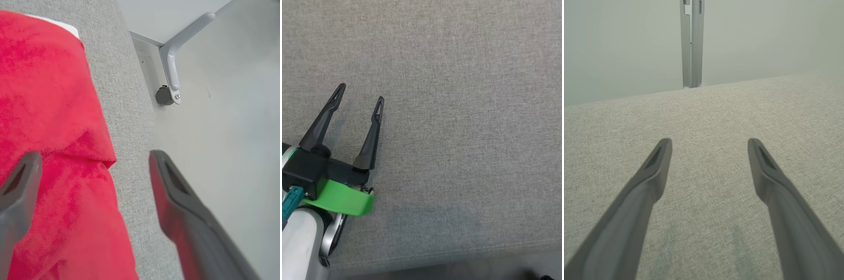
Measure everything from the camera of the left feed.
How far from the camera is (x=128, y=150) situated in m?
0.206

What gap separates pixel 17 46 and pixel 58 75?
22 millimetres

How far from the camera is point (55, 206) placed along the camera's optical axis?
0.361 feet

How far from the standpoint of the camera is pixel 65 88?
125 mm

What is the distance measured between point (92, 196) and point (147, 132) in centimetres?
11.3

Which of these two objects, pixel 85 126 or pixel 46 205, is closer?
pixel 46 205

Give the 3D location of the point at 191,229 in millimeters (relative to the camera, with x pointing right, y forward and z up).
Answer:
(14, 79, -25)

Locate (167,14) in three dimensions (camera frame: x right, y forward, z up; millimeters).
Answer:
(80, 837, 377)

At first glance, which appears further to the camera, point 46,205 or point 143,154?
point 143,154

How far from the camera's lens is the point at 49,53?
121 mm

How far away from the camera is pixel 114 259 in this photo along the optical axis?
13.3cm

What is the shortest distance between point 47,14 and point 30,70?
0.321ft

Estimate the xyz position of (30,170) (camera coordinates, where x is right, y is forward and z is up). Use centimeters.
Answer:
(-3.8, 8.9, -1.1)

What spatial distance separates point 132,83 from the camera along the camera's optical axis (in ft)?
0.784

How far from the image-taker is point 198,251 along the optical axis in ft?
0.243

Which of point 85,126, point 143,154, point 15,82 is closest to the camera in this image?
point 15,82

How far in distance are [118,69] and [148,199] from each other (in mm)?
108

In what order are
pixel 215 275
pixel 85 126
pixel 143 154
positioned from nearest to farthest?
pixel 215 275
pixel 85 126
pixel 143 154

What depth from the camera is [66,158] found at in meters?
0.125

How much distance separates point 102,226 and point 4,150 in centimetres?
6.0

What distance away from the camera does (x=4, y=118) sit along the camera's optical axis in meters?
0.098

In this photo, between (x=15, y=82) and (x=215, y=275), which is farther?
(x=15, y=82)
